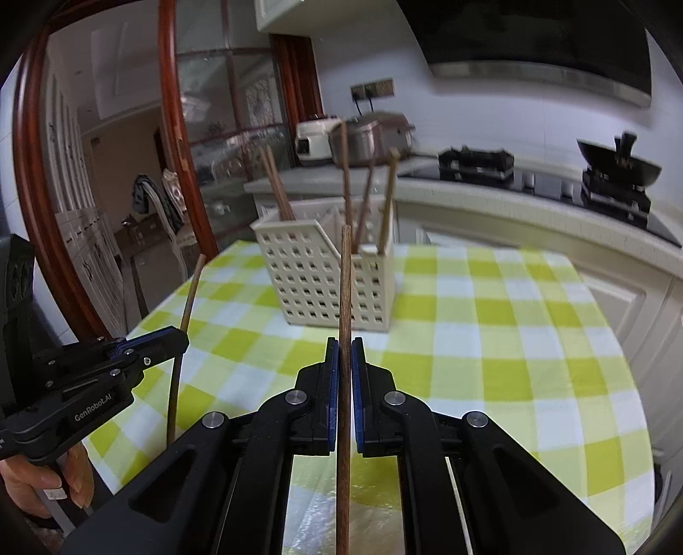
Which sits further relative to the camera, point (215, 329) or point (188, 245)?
point (188, 245)

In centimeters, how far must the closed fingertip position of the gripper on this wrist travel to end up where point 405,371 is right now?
16.1

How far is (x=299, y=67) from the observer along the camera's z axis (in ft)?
3.79

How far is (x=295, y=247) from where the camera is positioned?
0.28 metres

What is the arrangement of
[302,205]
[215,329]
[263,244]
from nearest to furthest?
[263,244] < [302,205] < [215,329]

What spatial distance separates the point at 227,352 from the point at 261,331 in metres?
0.06

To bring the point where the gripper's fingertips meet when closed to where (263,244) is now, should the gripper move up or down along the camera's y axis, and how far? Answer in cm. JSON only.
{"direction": "up", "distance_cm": 8.0}

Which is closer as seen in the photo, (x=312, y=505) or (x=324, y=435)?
(x=324, y=435)

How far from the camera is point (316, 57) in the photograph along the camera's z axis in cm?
110.6

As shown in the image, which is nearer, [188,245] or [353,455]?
[353,455]

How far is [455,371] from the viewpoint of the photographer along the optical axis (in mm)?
253

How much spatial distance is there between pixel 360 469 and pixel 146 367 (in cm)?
18.1

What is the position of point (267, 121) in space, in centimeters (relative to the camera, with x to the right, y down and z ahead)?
(-43.0, -90.9, 124.2)

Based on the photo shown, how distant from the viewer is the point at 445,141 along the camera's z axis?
96.9 cm

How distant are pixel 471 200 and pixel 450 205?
0.171ft

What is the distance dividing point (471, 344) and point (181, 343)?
0.961 ft

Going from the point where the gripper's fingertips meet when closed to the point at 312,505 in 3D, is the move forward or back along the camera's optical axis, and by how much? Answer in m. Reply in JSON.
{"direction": "forward", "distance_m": 0.025}

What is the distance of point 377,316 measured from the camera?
0.30m

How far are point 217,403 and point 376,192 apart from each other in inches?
23.12

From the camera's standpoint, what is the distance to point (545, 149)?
68.3cm

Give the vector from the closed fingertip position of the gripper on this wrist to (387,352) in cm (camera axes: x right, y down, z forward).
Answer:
(5.0, 4.4, 16.3)

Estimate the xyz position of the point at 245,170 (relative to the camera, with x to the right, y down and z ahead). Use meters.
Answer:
(-0.522, -0.597, 1.253)

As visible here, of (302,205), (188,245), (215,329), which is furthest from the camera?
(188,245)

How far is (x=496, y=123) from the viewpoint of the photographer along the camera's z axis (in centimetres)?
77.3

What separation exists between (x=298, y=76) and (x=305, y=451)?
1.70 metres

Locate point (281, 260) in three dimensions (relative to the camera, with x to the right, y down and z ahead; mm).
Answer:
(-71, -25, 296)

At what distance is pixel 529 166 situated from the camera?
737mm
